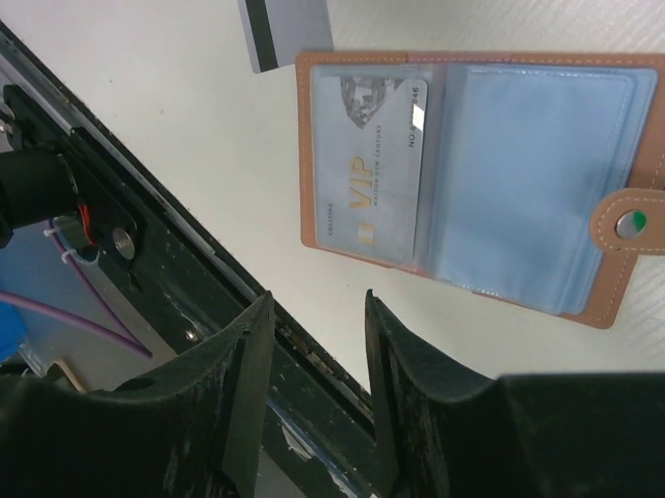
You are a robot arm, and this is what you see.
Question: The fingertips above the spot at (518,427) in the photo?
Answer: Yes.

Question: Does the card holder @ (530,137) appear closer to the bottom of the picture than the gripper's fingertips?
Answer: No.

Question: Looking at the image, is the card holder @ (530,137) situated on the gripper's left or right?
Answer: Relative to my fingers, the card holder @ (530,137) is on my right.

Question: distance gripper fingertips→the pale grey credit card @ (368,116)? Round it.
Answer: The pale grey credit card @ (368,116) sits 0.09 metres from the gripper's fingertips.

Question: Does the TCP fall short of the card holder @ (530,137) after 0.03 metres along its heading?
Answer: yes

